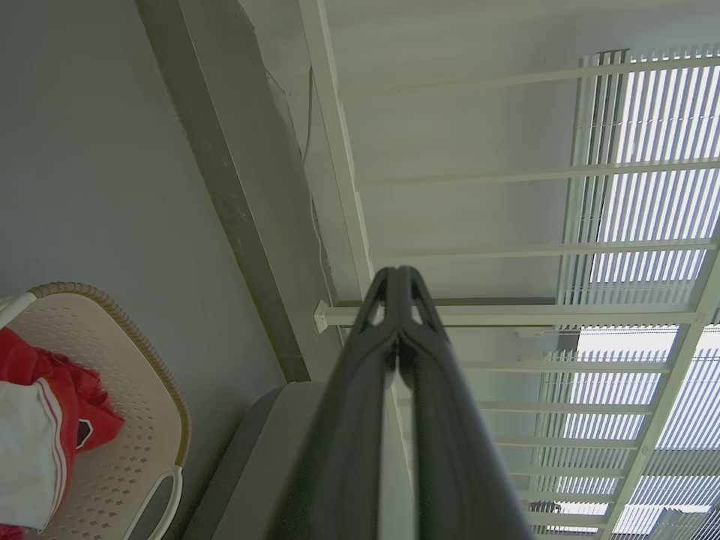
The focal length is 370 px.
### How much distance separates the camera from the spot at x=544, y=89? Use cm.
Maybe 80.3 centimeters.

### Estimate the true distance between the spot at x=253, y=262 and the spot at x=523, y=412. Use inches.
39.1 inches or so.

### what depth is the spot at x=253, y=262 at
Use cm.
About 84.3 centimeters.

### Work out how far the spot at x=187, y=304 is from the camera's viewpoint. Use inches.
27.4 inches or so.

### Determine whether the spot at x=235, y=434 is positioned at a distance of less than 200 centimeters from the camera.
Yes.

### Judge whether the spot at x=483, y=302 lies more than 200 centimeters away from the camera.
No.

